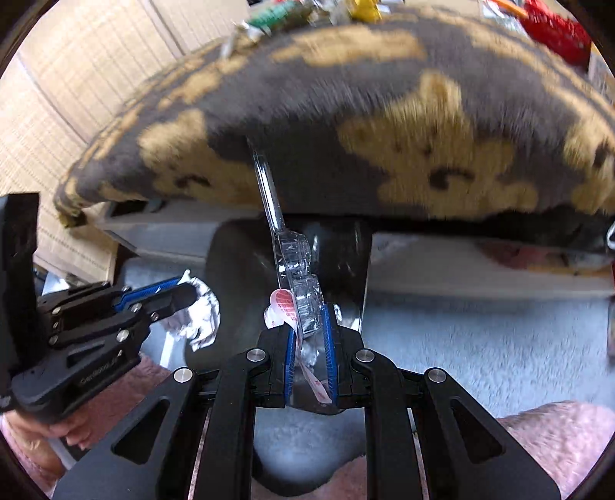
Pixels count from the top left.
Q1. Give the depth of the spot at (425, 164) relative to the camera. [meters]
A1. It's 0.115 m away.

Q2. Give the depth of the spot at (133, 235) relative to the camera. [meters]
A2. It's 0.515 m away.

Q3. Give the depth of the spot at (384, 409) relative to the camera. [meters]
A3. It's 0.050 m away.

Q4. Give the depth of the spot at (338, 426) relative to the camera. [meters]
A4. It's 0.344 m away.

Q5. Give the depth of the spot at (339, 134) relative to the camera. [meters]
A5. It's 0.111 m away.

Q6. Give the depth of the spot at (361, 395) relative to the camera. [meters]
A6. It's 0.061 m away.

